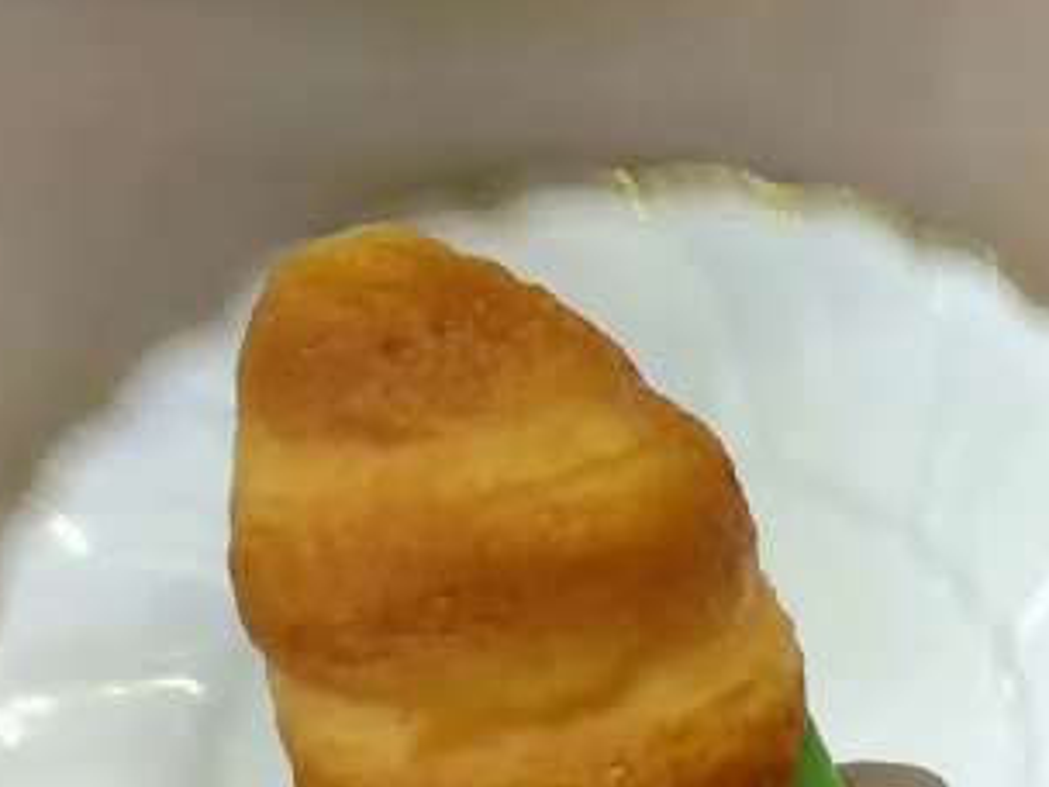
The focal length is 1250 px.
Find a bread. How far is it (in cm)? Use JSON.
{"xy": [522, 633], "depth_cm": 10.0}
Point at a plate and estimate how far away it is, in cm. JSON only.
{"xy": [981, 519], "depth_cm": 17.9}
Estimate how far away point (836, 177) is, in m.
0.175
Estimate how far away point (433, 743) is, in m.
0.101
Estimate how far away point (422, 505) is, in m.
0.100
